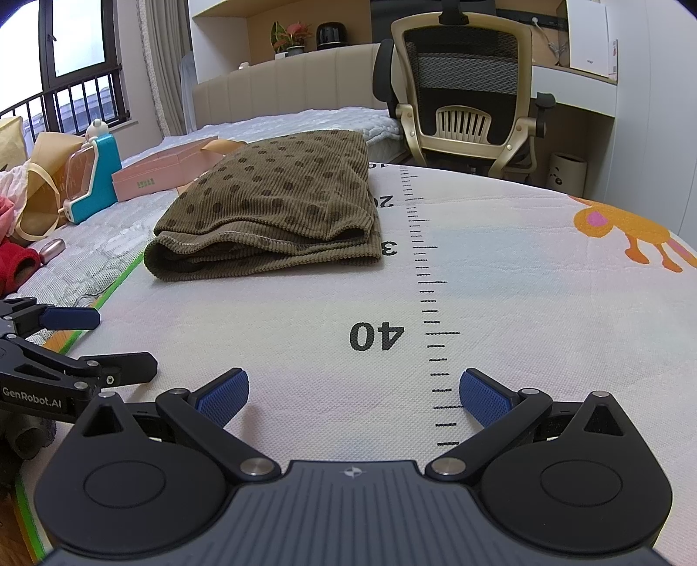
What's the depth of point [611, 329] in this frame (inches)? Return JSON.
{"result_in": 6}
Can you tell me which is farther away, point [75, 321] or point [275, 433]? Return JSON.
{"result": "point [75, 321]"}
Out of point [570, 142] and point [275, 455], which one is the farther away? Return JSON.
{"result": "point [570, 142]"}
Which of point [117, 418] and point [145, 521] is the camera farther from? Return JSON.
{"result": "point [117, 418]"}
